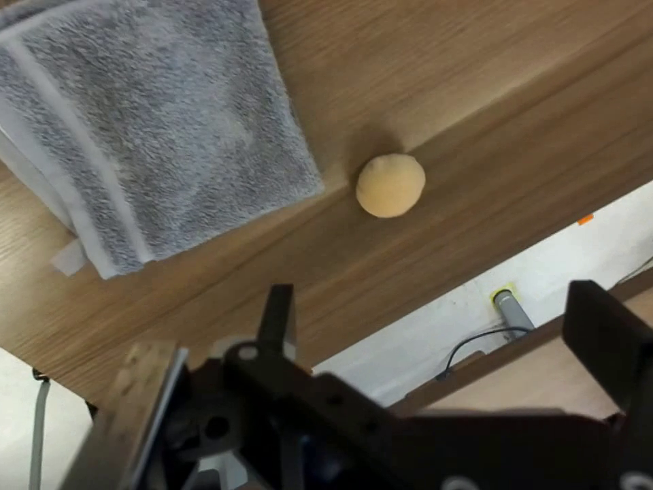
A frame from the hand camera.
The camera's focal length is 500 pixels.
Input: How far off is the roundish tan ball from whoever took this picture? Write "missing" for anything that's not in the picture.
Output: roughly 35.5 cm
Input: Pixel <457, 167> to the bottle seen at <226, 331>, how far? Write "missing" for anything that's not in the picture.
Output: missing
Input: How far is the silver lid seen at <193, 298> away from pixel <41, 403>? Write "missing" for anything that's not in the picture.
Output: missing
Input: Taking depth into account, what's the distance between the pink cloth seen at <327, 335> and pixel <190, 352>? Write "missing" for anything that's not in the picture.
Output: missing
